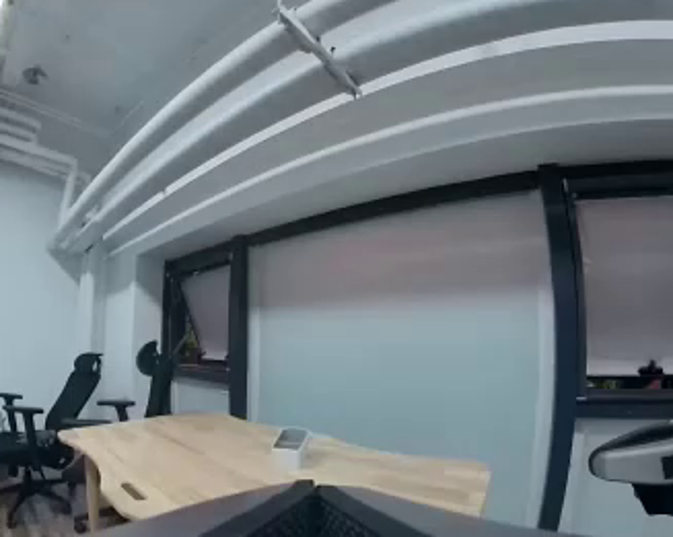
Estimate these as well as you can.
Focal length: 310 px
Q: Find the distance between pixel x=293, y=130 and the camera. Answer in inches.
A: Looks like 54.7 inches.
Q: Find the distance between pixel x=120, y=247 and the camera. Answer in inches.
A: Looks like 105.7 inches.
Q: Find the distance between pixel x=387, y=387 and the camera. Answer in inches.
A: Looks like 55.0 inches.
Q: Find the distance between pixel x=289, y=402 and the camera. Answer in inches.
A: Looks like 67.2 inches.
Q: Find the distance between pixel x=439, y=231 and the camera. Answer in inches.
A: Looks like 56.5 inches.
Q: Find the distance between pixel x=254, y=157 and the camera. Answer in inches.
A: Looks like 62.2 inches.
